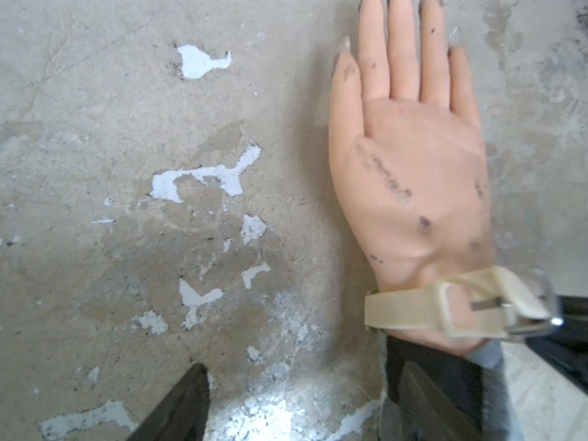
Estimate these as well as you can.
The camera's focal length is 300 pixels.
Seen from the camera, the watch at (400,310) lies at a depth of 0.12 m.
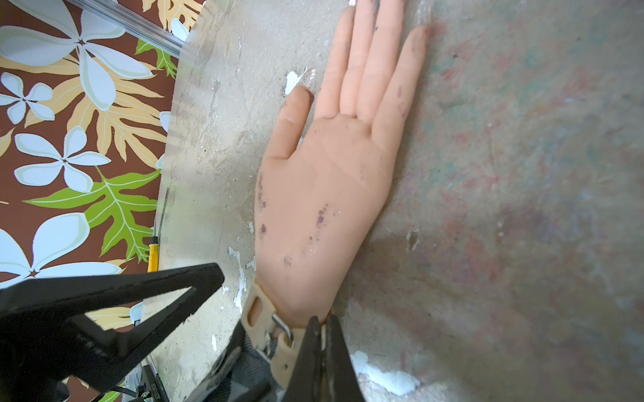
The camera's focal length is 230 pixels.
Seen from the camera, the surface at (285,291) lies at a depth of 0.11 m.
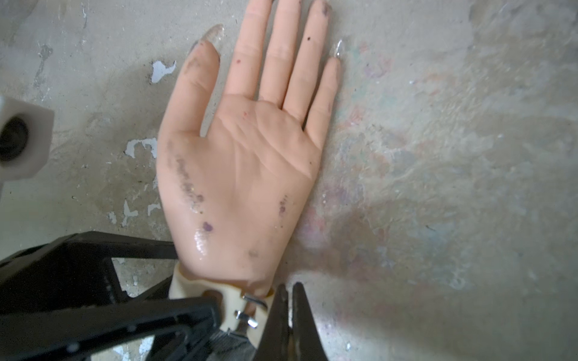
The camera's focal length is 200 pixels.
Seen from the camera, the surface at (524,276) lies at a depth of 0.10 m.
